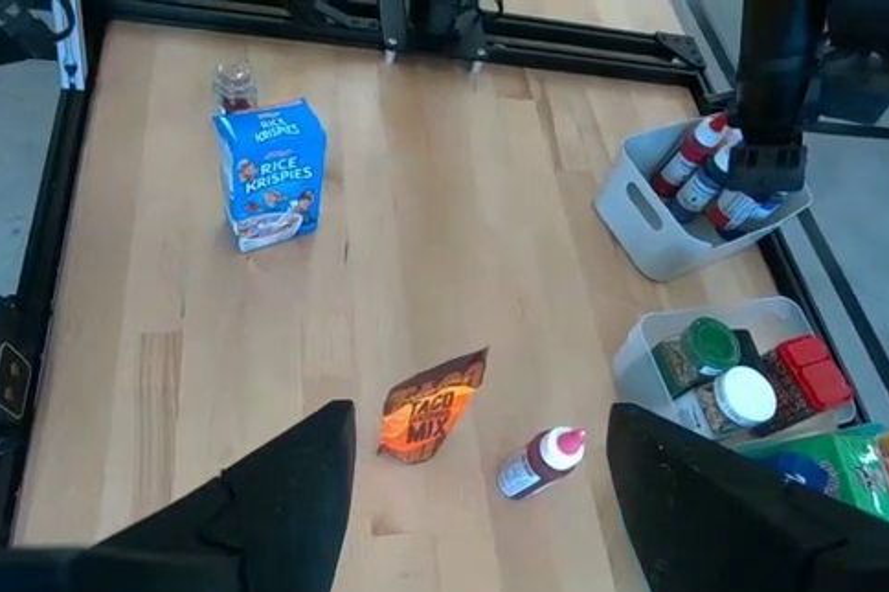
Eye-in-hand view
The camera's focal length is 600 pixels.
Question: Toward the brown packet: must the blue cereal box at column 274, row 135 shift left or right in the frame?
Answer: right

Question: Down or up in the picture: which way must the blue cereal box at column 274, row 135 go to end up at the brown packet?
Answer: down

